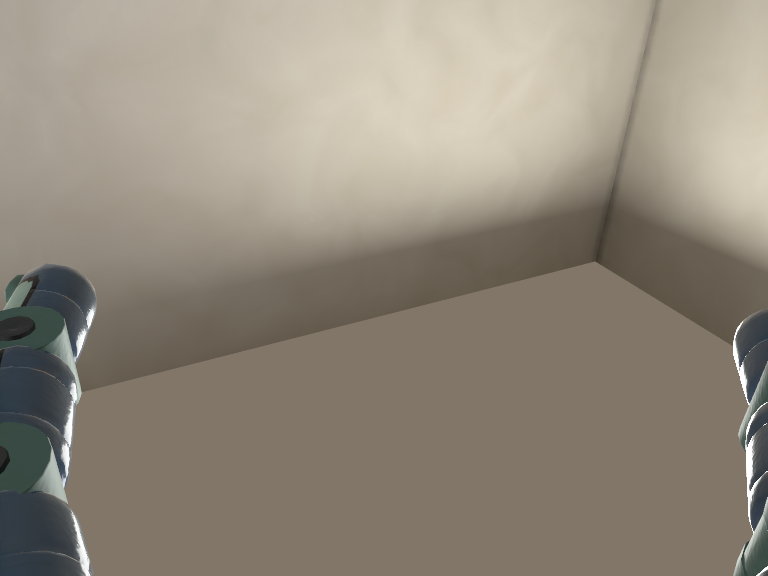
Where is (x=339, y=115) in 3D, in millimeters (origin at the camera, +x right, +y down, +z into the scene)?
(-166, -643, 2474)

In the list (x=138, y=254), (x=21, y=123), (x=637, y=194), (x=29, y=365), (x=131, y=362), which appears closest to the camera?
(x=29, y=365)

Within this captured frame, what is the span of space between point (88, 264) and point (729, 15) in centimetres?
263.5

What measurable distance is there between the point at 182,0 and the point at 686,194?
89.14 inches

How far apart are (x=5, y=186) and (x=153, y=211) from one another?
17.79 inches

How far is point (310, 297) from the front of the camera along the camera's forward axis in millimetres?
2809

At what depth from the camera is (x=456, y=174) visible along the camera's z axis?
2871mm

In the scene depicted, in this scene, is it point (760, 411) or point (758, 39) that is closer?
point (760, 411)

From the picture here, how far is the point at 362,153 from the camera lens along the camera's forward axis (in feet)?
8.525

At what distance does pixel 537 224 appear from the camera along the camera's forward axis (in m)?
3.259

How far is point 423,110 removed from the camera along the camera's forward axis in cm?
263.9

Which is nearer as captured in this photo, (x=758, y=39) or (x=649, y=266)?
(x=758, y=39)

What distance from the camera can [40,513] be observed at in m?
0.054

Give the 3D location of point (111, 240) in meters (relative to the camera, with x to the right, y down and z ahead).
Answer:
(-0.938, -0.164, 2.287)

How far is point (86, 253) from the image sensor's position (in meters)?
2.267

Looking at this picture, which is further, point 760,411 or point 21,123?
point 21,123

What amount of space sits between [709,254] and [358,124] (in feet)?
5.525

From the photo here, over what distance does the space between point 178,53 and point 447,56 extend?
102.5 cm

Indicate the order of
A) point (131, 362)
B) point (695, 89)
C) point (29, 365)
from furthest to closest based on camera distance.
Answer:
point (695, 89)
point (131, 362)
point (29, 365)

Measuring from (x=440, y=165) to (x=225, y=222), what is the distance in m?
0.937

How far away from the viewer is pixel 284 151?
7.996ft

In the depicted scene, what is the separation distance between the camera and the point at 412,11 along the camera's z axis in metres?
2.417

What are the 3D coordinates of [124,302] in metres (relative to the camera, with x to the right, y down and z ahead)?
(-0.945, 0.053, 2.418)
